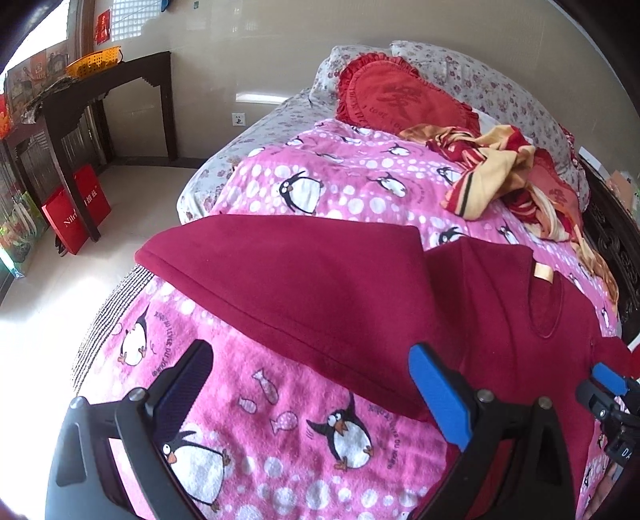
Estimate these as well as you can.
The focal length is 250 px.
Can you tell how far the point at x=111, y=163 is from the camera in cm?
136.5 cm
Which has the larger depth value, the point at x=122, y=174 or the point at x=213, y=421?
The point at x=122, y=174
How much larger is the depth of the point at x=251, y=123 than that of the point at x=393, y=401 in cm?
99.2 cm
